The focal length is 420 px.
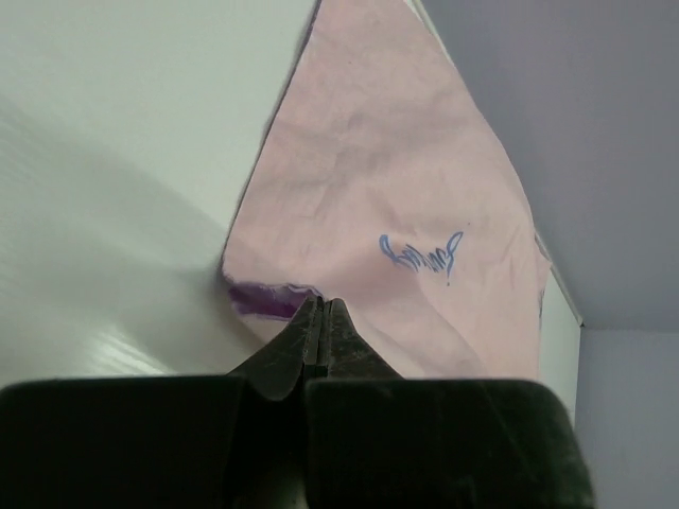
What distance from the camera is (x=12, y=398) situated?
34 millimetres

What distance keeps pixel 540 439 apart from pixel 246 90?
0.254 meters

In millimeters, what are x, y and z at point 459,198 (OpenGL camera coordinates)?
(115, 61, -407)

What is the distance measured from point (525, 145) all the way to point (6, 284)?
57.0 centimetres

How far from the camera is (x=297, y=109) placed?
277mm

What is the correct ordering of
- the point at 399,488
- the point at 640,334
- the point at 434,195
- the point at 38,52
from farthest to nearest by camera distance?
the point at 640,334 → the point at 434,195 → the point at 38,52 → the point at 399,488

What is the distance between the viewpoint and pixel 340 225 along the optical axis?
28.2cm

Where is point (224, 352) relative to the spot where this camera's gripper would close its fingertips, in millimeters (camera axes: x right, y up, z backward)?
(-56, -32, -69)

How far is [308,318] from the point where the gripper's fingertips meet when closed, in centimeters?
3.0

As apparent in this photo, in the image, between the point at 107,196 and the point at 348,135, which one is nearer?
the point at 107,196

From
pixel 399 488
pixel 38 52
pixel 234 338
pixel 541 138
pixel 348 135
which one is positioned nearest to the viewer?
pixel 399 488

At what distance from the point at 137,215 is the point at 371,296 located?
0.528 feet

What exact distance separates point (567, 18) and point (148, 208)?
0.436 metres

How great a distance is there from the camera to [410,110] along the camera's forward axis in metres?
0.373

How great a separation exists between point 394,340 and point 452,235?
0.443 feet

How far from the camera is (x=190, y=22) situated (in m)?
0.221

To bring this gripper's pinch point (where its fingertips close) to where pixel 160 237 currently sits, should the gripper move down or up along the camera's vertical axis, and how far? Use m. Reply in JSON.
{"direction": "up", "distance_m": 0.028}

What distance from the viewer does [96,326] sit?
6.85 inches

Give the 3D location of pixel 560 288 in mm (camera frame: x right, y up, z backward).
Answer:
(410, -53, -775)

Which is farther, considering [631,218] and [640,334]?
[640,334]

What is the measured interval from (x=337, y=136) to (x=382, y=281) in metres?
0.110

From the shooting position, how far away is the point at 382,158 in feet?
1.075

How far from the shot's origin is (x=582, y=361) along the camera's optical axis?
0.892 metres

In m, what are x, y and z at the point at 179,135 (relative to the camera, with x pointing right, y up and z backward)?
(-0.083, 0.064, -0.211)

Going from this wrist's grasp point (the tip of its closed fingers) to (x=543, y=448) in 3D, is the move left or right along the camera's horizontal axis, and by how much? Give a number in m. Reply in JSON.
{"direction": "right", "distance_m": 0.021}

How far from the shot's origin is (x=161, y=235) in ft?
0.653

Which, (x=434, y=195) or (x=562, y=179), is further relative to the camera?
(x=562, y=179)
